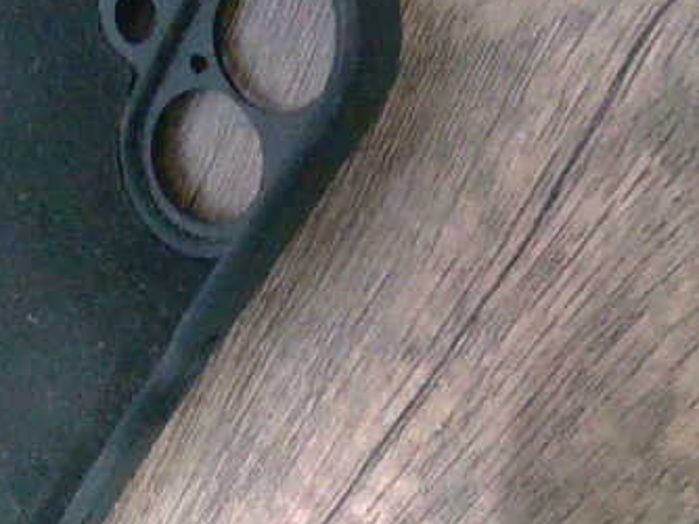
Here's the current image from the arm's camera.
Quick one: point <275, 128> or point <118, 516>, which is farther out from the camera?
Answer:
point <118, 516>
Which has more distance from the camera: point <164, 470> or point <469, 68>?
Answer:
point <164, 470>
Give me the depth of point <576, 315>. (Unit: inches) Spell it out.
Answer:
four inches
